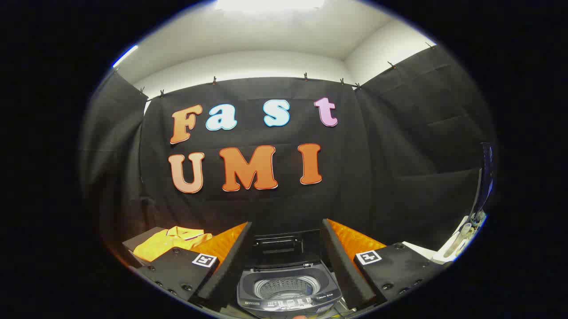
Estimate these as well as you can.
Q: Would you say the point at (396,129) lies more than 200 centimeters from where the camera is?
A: no
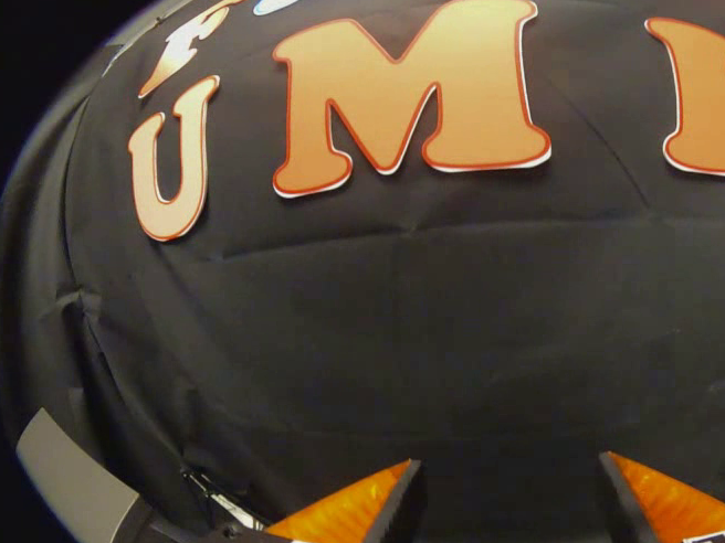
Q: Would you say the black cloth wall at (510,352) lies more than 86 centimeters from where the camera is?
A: no
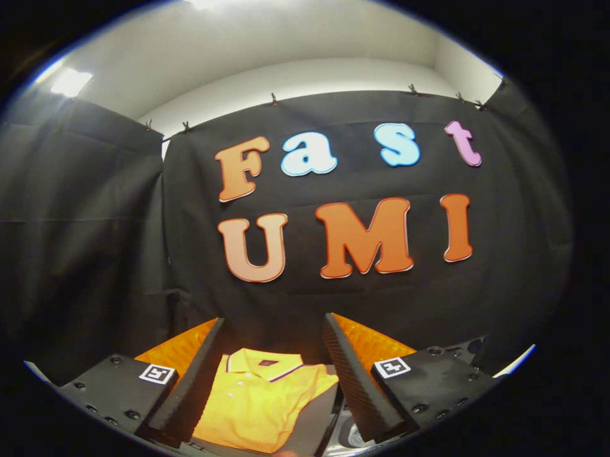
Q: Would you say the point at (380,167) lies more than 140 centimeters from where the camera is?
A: no
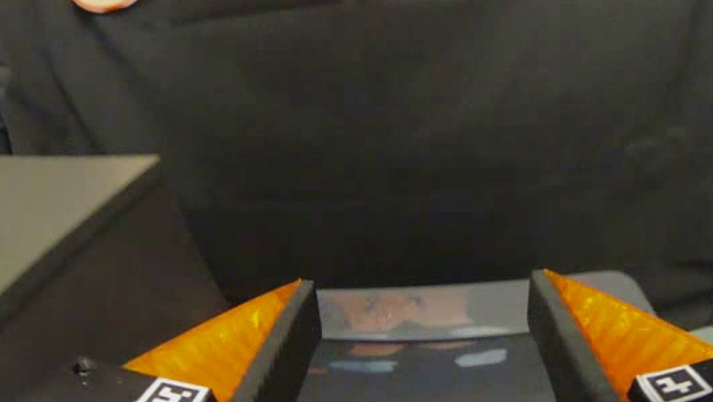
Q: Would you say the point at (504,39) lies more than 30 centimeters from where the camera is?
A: yes
